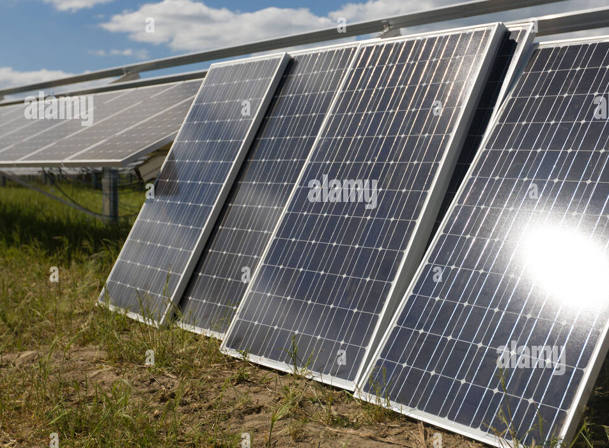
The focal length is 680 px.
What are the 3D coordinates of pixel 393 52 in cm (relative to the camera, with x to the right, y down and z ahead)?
(96, -184, 721)

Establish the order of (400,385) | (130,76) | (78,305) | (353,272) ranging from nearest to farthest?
(400,385)
(353,272)
(78,305)
(130,76)

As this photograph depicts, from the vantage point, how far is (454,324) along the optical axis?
4.95m

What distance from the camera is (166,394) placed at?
579 centimetres

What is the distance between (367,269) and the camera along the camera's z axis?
232 inches

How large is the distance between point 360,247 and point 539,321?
6.44ft

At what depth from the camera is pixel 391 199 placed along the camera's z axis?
20.1ft

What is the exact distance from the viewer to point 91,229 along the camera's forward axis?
14129 mm

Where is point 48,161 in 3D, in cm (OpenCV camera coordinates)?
(-404, -99, 1093)

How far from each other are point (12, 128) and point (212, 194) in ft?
30.1

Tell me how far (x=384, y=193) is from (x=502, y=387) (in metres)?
2.32

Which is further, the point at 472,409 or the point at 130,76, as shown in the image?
the point at 130,76

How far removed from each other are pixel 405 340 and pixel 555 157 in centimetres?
185

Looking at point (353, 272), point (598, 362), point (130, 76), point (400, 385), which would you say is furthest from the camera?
point (130, 76)

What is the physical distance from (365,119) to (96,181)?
17.6 meters

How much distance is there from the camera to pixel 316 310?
6.06 meters

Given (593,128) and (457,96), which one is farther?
(457,96)

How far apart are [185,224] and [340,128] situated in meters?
2.43

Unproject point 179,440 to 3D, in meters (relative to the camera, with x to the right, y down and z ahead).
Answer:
(-0.88, 1.53, 4.86)

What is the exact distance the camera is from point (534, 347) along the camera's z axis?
4419 millimetres

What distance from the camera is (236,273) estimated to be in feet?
24.0

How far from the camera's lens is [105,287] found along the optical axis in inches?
347

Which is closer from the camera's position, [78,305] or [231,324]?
[231,324]
